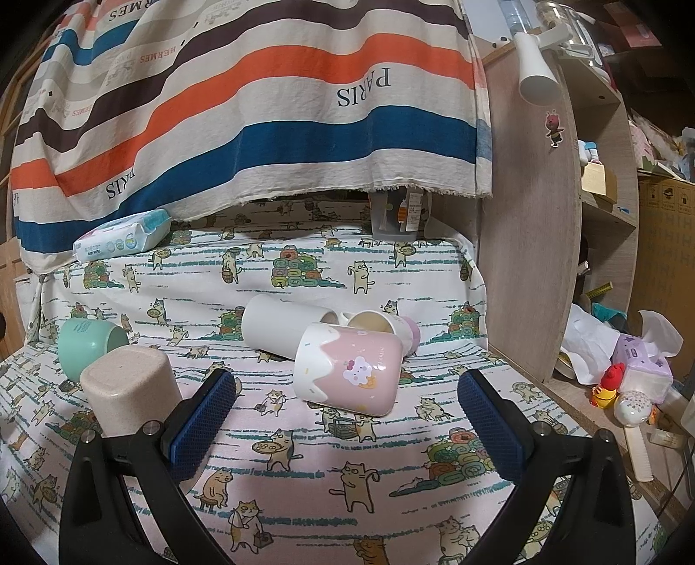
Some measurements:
If the box drawn around the white cup @ (273, 324) is expanded until it covers the baby wipes pack too, which vertical edge of the box stays where it was, the left or right one?
Right.
Starting at the camera, which would the arm touch after the longer straight move, the baby wipes pack or the smaller pink-based cup @ (343, 367)?
The baby wipes pack.
To reach the white cup @ (273, 324) starting at the baby wipes pack, which would be the wrong way to move in the image, right or left?
Left.
To make the baby wipes pack as far from the camera as the smaller pink-based cup @ (343, 367), which way would the baby wipes pack need to move, toward the camera or away from the camera?
Toward the camera.
